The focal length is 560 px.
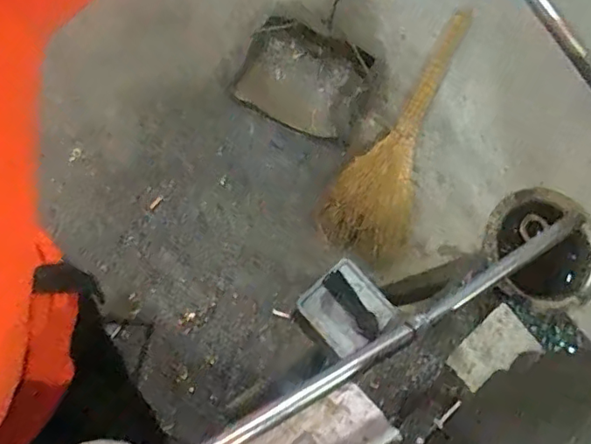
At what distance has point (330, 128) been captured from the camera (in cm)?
148.4

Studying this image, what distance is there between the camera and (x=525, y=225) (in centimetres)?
65.8

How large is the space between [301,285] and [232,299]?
0.170 meters

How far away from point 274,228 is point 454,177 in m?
0.499

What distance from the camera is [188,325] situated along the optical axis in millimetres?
1306

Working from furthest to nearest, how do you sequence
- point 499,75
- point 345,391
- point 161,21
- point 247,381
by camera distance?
1. point 499,75
2. point 161,21
3. point 247,381
4. point 345,391

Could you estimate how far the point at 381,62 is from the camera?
1.544 meters

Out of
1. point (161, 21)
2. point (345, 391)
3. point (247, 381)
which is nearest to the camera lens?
point (345, 391)

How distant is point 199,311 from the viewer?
1.322m

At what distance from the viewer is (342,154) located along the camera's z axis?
1460 mm

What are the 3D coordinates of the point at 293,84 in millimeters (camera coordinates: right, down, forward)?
(-6, -373, 1504)

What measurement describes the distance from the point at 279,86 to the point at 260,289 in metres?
0.544

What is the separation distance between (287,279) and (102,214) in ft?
1.539

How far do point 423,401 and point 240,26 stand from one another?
4.108ft

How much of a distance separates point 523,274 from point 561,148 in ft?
3.278

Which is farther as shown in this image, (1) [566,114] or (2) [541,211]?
(1) [566,114]

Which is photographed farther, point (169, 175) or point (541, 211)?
point (169, 175)

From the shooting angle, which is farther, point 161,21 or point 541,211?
point 161,21

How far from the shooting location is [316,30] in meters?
1.492

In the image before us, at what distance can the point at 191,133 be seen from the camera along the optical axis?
1.432 metres

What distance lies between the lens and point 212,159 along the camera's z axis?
143.8cm

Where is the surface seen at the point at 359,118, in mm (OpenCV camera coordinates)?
(180, -291, 1560)

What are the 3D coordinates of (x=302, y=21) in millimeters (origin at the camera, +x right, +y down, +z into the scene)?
(18, -543, 1501)
